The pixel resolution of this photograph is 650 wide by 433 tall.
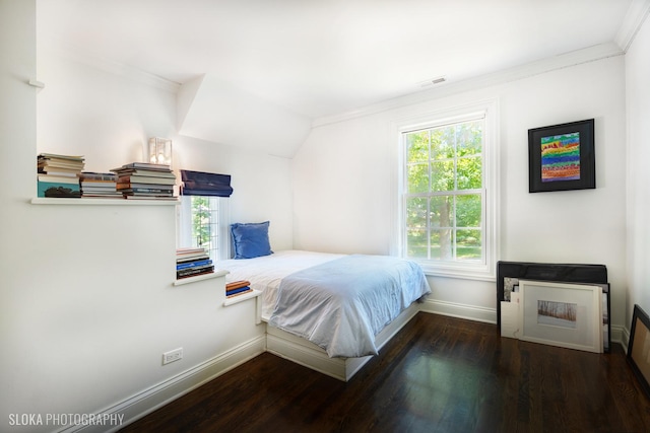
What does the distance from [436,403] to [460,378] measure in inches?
14.5

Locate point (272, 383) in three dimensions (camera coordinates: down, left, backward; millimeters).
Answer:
(1207, 377, -1979)

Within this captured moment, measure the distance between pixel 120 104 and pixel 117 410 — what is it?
101 inches

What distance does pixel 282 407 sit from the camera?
174cm

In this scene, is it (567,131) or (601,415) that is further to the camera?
(567,131)

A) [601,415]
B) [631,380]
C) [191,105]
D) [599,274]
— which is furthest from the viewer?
[191,105]

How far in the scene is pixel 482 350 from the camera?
7.86ft

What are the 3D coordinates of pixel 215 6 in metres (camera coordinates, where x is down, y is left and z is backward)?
(-1.45, 0.75, -1.89)

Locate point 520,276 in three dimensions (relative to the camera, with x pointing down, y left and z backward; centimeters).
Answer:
(59, -192, -270)

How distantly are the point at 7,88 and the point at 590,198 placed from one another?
416 cm

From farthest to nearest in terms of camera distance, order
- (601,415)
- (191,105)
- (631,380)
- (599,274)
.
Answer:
(191,105), (599,274), (631,380), (601,415)

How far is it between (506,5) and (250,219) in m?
3.43

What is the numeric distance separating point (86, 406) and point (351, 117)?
3.82 m

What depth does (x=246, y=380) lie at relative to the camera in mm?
2021

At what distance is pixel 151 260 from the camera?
175 cm

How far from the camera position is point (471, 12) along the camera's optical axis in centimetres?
199

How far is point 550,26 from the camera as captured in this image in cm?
219

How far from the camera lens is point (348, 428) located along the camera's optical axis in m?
1.55

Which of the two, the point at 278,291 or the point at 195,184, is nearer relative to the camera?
the point at 278,291

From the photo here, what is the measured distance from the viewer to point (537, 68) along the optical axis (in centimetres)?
273

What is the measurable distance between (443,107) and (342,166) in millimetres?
1484

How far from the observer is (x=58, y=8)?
75.0 inches
